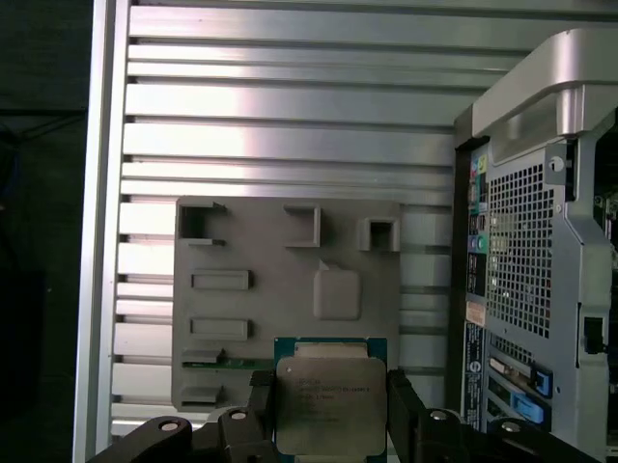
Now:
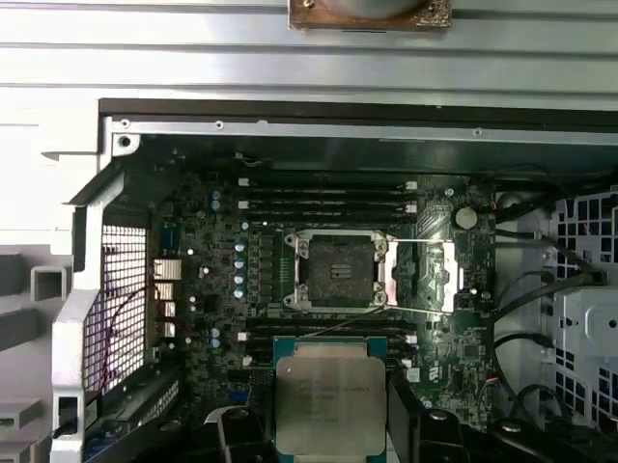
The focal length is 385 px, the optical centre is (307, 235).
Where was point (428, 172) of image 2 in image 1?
out of view
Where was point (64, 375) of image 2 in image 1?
[591, 296]
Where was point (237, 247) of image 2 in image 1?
hidden
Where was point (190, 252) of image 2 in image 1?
hidden
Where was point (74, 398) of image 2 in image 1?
[597, 319]
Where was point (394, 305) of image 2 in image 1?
out of view
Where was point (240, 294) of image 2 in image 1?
hidden
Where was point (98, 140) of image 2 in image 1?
out of view
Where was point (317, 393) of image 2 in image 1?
moved
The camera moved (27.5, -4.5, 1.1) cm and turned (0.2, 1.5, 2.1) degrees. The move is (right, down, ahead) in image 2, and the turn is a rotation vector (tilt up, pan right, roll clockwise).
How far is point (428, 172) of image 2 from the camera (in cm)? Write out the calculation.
Match in image 1: out of view, so can't triangulate
Depth ≈ 34.4 cm
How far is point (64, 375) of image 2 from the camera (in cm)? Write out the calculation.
Match in image 1: (591, 296)
Lens distortion: small
Corrected for the turn = (591, 296) rotated by (-0.2, -1.5, -2.1) degrees = (578, 286)
Parallax in x = 578 − 64 = 514 px
Pixels from centre = 578 − 307 = 271 px
Depth = (focal length × move right − pixels from centre × move ahead) ÷ parallax = (385 × 27.5 − 271 × 1.1) ÷ 514 = (10587.5 − 298.1) ÷ 514 = 10289.4 ÷ 514 = 20.0 cm
